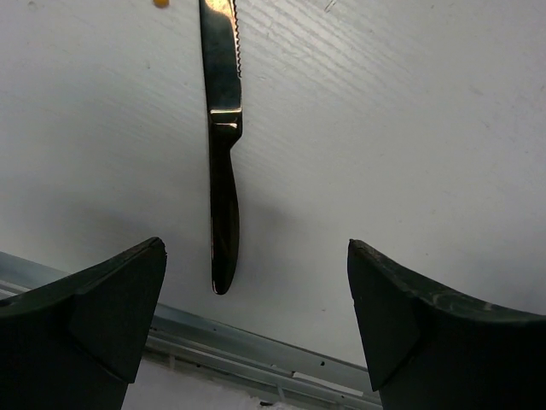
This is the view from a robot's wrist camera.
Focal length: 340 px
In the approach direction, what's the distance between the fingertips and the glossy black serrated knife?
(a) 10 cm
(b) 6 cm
a
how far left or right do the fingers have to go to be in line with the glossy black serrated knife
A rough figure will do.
2 cm to the left
